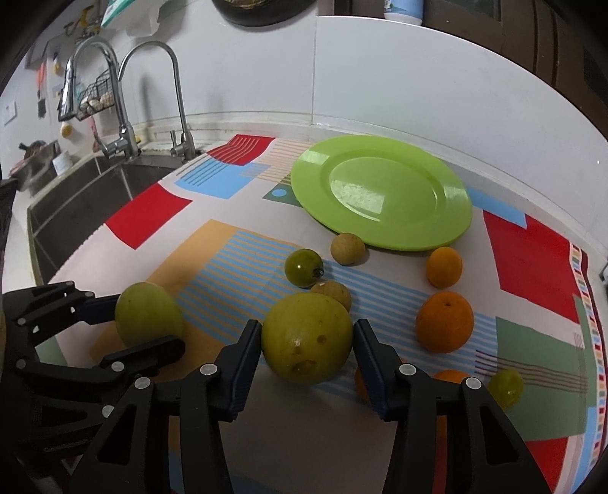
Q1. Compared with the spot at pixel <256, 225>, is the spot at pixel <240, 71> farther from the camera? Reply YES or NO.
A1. YES

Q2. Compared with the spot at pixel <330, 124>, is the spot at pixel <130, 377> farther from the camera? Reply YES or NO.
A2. NO

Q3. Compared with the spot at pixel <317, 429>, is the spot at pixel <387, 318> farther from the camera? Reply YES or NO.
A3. YES

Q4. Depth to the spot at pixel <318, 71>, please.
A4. 11.2 inches

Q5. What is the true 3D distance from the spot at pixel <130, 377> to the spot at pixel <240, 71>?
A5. 18.9 inches

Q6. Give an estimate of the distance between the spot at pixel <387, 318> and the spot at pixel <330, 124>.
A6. 13.0 inches

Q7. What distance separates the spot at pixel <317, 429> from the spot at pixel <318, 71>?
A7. 17.1 inches

